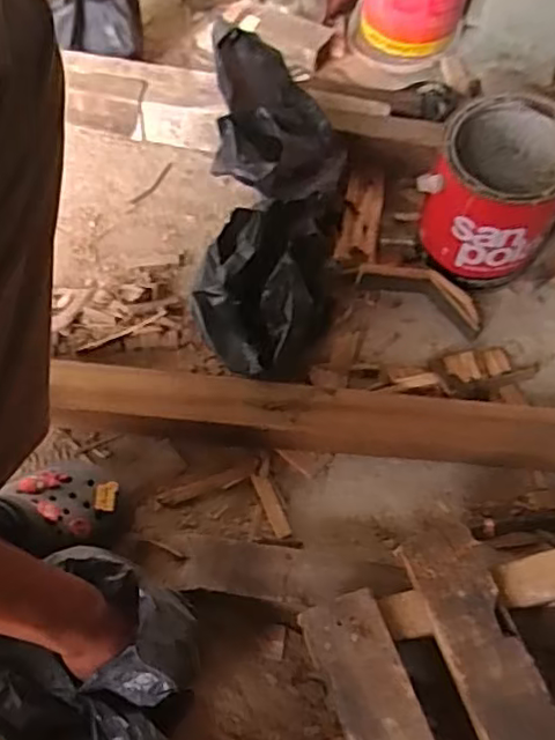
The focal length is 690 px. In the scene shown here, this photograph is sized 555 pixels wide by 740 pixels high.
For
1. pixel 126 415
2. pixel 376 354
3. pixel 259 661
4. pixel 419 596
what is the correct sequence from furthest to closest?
pixel 376 354 > pixel 126 415 > pixel 259 661 > pixel 419 596

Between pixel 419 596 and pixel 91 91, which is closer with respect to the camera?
pixel 419 596

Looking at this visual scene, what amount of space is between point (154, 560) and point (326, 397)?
0.255 meters

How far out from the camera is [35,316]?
424mm

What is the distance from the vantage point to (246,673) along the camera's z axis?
62.3cm

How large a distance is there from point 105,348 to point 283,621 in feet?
1.248

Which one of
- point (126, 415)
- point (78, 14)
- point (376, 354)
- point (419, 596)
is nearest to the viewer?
point (419, 596)

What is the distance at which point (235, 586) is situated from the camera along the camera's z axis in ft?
2.058

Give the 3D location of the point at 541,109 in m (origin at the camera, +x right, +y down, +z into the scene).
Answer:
(0.293, -0.282, 0.874)

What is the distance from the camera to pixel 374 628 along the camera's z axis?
540mm

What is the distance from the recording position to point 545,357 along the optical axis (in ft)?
2.873

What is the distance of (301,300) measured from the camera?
74.3 cm

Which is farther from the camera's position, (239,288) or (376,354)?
(376,354)

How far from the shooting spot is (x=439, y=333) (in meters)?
0.882

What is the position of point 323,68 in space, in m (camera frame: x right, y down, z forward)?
(0.064, -0.443, 1.160)

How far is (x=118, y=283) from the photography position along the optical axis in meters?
0.872

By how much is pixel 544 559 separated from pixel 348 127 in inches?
25.99

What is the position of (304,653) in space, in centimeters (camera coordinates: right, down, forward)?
(2.7, 27.4, 63.6)

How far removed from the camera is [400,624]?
557 millimetres

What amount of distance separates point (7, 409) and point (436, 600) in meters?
0.360

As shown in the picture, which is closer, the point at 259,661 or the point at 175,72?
the point at 259,661

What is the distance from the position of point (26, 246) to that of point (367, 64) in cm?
91.9

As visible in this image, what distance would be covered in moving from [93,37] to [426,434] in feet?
2.362
